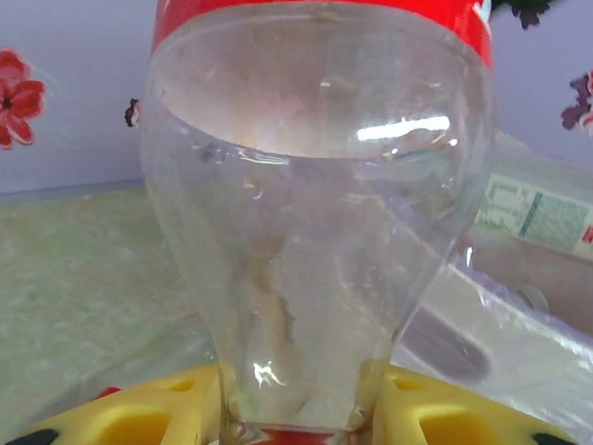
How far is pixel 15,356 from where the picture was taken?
Approximately 38 centimetres

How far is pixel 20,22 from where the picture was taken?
Approximately 44 centimetres

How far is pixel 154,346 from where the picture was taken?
Approximately 44 centimetres

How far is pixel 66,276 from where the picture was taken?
Approximately 46 centimetres

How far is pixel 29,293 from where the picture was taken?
Approximately 43 centimetres

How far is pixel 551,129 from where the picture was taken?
Approximately 65 centimetres

